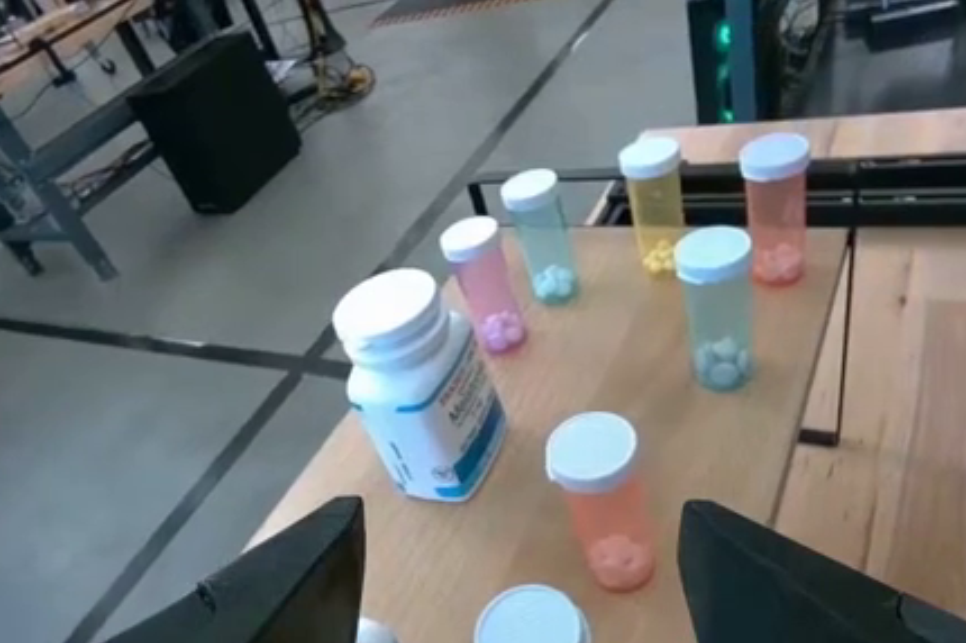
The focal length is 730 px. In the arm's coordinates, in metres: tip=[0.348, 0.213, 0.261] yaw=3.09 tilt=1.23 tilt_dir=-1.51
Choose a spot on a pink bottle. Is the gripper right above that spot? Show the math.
Pink bottle: at (776, 154)
Going straight down, the gripper lands: below the image
Offset right in the image ≈ 0.101 m
Offset up in the image ≈ 0.218 m
Image right, in the arm's axes = (cos(yaw), sin(yaw)) = (cos(3.09), sin(3.09)) = (-0.999, 0.052)
Image up, in the arm's axes = (-sin(yaw), cos(yaw)) = (-0.052, -0.999)
Move = offset right × image right + offset up × image up = 0.101 × (-0.999, 0.052) + 0.218 × (-0.052, -0.999) = (-0.112, -0.213) m
Goal = tip + move = (0.348, 0.213) + (-0.112, -0.213) = (0.236, 0.000) m
Distance to move = √((-0.112)² + (-0.213)²) = 0.241 m
Lined up (within 0.02 m)? 0.241 ≥ 0.02, so no
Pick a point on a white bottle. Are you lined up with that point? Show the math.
White bottle: at (423, 394)
Going straight down, the gripper lands: below the image
Offset right in the image ≈ -0.047 m
Offset up in the image ≈ 0.125 m
Image right, in the arm's axes = (cos(yaw), sin(yaw)) = (cos(3.09), sin(3.09)) = (-0.999, 0.052)
Image up, in the arm's axes = (-sin(yaw), cos(yaw)) = (-0.052, -0.999)
Move = offset right × image right + offset up × image up = -0.047 × (-0.999, 0.052) + 0.125 × (-0.052, -0.999) = (0.040, -0.127) m
Goal = tip + move = (0.348, 0.213) + (0.040, -0.127) = (0.388, 0.086) m
Distance to move = √(0.040² + (-0.127)²) = 0.133 m
Lined up (within 0.02 m)? 0.133 ≥ 0.02, so no
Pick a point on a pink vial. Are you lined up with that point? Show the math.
Pink vial: at (472, 252)
Going straight down, the gripper lands: below the image
Offset right in the image ≈ -0.029 m
Offset up in the image ≈ 0.215 m
Image right, in the arm's axes = (cos(yaw), sin(yaw)) = (cos(3.09), sin(3.09)) = (-0.999, 0.052)
Image up, in the arm's axes = (-sin(yaw), cos(yaw)) = (-0.052, -0.999)
Move = offset right × image right + offset up × image up = -0.029 × (-0.999, 0.052) + 0.215 × (-0.052, -0.999) = (0.018, -0.216) m
Goal = tip + move = (0.348, 0.213) + (0.018, -0.216) = (0.366, -0.003) m
Distance to move = √(0.018² + (-0.216)²) = 0.217 m
Lined up (within 0.02 m)? 0.217 ≥ 0.02, so no
